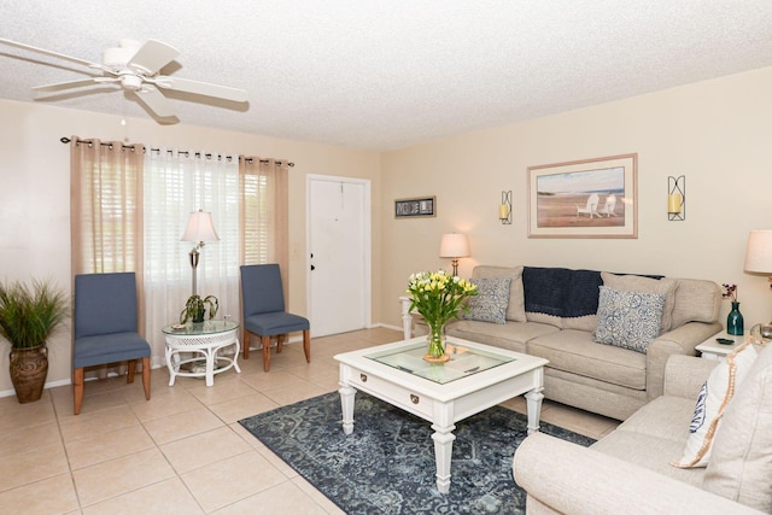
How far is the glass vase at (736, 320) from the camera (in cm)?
302.1
